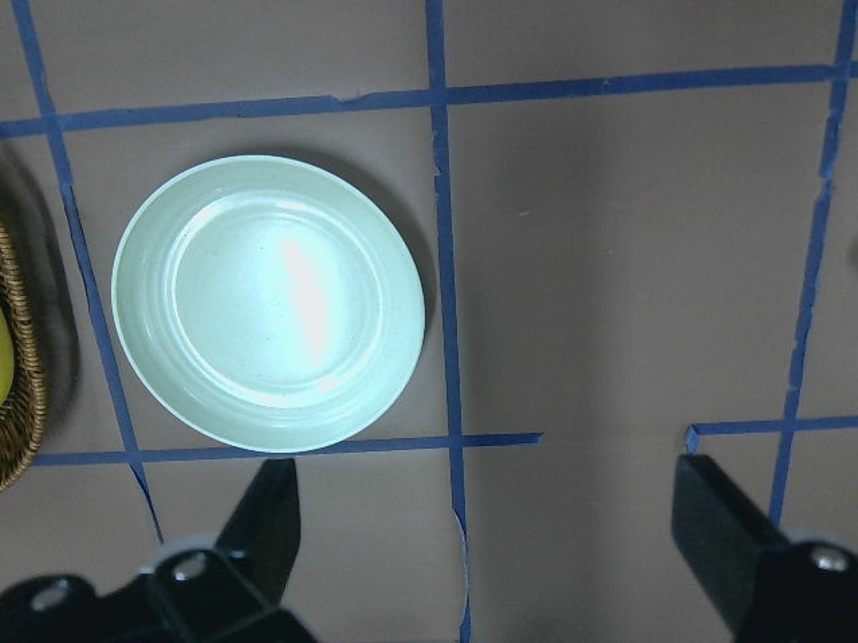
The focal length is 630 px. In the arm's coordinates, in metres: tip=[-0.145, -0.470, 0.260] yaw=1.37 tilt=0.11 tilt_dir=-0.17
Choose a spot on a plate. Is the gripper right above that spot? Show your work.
Plate: at (266, 295)
Spot straight below the gripper: (464, 252)
Gap right in the picture: about -0.130 m
Gap up in the picture: about -0.025 m
Picture right, in the arm's axes = (cos(yaw), sin(yaw)) = (cos(1.37), sin(1.37)) = (0.199, 0.980)
Picture up, in the arm's axes = (-sin(yaw), cos(yaw)) = (-0.980, 0.199)
Move = gap right * picture right + gap up * picture up = -0.130 * (0.199, 0.980) + (-0.025) * (-0.980, 0.199) = (-0.001, -0.132) m
Target = tip + move = (-0.145, -0.470) + (-0.001, -0.132) = (-0.146, -0.602) m
Distance to move = sqrt((-0.001)^2 + (-0.132)^2) = 0.132 m
Lined up (within 0.02 m)? 0.132 >= 0.02, so no
